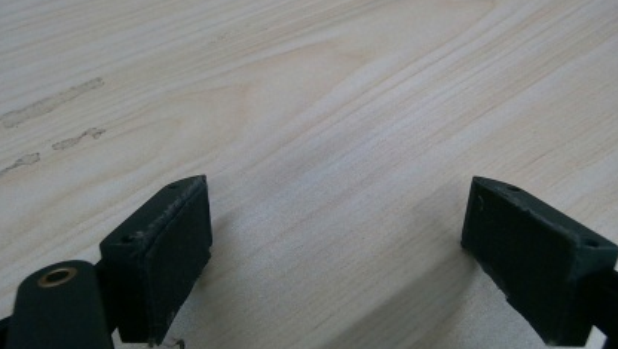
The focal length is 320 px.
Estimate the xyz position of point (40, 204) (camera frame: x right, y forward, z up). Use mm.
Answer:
(-95, 114, -11)

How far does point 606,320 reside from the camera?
59 mm

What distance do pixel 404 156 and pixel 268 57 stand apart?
7.5 cm

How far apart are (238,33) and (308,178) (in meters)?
0.08

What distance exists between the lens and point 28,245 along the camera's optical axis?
4.21 inches

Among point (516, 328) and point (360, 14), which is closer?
point (516, 328)

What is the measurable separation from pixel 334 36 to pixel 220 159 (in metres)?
0.08

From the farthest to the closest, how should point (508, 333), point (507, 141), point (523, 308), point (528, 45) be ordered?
point (528, 45)
point (507, 141)
point (508, 333)
point (523, 308)

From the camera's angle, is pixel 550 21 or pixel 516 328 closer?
pixel 516 328

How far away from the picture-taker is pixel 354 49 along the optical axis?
0.482 feet

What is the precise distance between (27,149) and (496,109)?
18.7cm

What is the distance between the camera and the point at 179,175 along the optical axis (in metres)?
0.12

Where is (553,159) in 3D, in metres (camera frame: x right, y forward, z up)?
(0.092, 0.121, 0.006)

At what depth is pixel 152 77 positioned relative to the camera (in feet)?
0.46

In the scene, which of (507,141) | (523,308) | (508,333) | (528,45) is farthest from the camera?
(528,45)

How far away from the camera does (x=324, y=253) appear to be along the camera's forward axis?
0.11 m

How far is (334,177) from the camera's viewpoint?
118 mm

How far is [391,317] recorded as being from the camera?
97 mm

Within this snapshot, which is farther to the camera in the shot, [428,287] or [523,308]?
[428,287]

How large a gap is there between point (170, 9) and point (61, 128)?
0.08m

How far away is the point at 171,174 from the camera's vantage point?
0.12m

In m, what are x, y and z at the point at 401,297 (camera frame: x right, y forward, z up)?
(0.029, 0.099, -0.038)

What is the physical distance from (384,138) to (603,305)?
0.08 m
